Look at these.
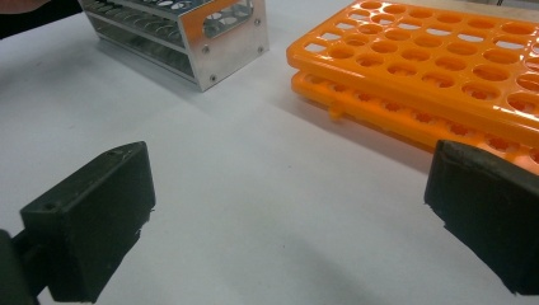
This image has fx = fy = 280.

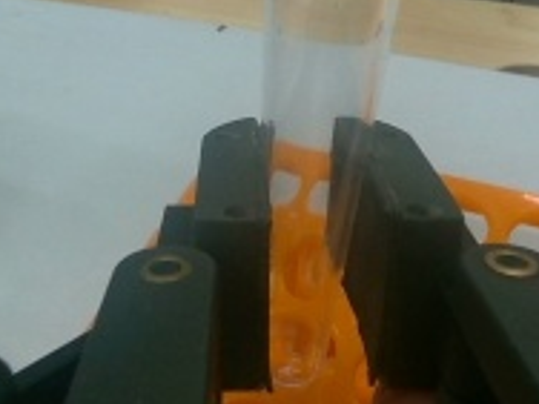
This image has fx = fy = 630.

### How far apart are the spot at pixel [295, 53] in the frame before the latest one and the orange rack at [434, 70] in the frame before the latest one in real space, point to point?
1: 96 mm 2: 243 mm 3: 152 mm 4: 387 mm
1

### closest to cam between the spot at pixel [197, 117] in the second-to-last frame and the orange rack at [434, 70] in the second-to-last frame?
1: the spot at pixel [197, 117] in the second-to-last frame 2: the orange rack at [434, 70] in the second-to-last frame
2

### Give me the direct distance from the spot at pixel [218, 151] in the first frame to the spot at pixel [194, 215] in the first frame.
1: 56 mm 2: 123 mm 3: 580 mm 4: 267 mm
1

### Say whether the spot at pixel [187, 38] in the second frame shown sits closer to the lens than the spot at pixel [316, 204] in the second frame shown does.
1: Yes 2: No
2

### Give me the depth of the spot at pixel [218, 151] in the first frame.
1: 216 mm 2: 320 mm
1

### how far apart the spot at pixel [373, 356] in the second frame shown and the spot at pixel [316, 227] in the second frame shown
19 mm.

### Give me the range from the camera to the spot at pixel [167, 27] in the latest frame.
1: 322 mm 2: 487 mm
1

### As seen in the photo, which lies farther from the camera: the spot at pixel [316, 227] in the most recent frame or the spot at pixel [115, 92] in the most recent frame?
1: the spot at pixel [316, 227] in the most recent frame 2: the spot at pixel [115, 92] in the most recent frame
2

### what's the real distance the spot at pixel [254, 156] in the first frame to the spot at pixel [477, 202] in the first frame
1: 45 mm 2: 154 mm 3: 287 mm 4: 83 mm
2

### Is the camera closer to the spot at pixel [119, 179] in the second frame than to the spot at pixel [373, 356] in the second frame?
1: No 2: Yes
1

